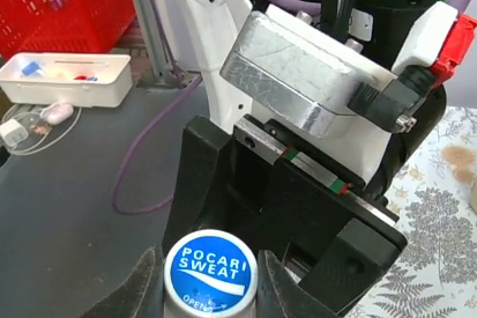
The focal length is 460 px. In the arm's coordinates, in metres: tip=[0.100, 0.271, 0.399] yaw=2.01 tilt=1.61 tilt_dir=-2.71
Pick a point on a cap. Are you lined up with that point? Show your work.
Cap: at (210, 275)
Spot straight below the gripper: (215, 258)
Offset right in the image ≈ 0.000 m
Offset up in the image ≈ -0.014 m
Image right, in the arm's axes = (cos(yaw), sin(yaw)) = (cos(2.01), sin(2.01)) = (-0.425, 0.905)
Image up, in the arm's axes = (-sin(yaw), cos(yaw)) = (-0.905, -0.425)
Move = offset right · image right + offset up · image up = 0.000 · (-0.425, 0.905) + (-0.014) · (-0.905, -0.425) = (0.013, 0.006) m
New position = tip + move = (0.100, 0.271) + (0.013, 0.006) = (0.113, 0.277) m
Distance to move = √(0.013² + 0.006²) = 0.014 m
Lined up (within 0.02 m)? 0.014 < 0.02, so yes
